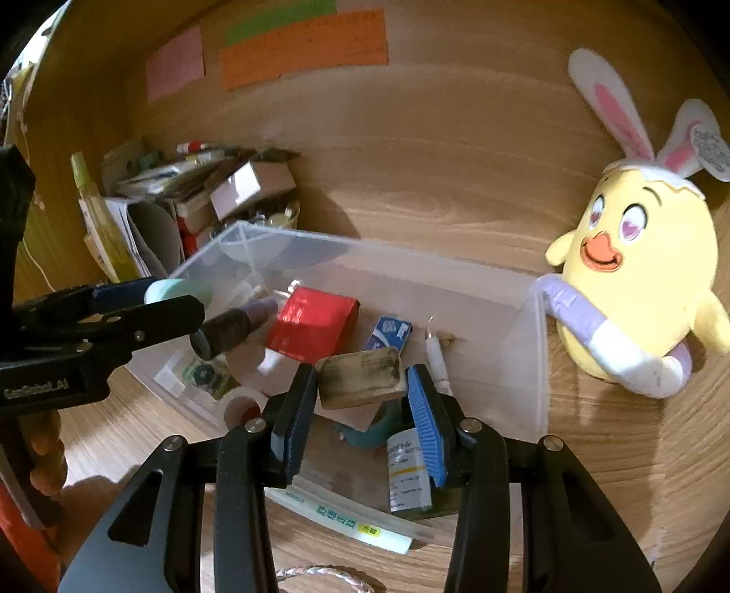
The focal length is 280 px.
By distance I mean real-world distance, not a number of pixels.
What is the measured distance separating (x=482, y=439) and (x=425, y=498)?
2.35 inches

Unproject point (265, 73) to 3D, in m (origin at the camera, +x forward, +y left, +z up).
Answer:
(0.224, 0.106, 0.256)

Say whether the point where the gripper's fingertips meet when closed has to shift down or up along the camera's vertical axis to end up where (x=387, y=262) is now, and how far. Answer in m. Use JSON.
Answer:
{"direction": "up", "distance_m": 0.065}

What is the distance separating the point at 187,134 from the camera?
301 millimetres

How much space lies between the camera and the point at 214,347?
0.562 ft

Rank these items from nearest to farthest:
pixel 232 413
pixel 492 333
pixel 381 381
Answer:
pixel 381 381, pixel 232 413, pixel 492 333

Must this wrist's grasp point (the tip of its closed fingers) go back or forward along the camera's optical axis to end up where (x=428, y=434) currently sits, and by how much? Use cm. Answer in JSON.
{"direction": "back", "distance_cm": 4.8}

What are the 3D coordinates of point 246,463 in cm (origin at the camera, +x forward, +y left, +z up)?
(6.1, 3.0, -4.2)

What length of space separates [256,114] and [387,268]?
251mm

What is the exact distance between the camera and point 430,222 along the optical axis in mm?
292

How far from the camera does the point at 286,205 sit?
292 mm

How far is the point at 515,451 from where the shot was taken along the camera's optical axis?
67mm

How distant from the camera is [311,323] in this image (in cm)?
20.9

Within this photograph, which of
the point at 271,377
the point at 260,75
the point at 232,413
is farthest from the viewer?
the point at 260,75

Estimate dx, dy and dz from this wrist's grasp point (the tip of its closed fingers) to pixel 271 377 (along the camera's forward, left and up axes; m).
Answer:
(0.050, 0.061, -0.014)

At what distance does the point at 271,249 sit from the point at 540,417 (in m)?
0.232

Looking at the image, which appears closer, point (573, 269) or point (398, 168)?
point (573, 269)

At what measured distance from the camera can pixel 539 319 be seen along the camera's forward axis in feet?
0.453

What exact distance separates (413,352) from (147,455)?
234 millimetres

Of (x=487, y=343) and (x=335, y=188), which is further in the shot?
(x=335, y=188)

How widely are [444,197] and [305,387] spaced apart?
0.796 feet

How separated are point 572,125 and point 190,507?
0.340m

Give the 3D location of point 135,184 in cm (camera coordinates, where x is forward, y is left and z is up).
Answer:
(23.8, 27.3, 14.3)

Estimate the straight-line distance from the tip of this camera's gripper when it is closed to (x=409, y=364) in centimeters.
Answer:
8.7

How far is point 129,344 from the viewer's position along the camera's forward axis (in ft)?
0.287

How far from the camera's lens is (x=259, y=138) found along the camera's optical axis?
0.284 m
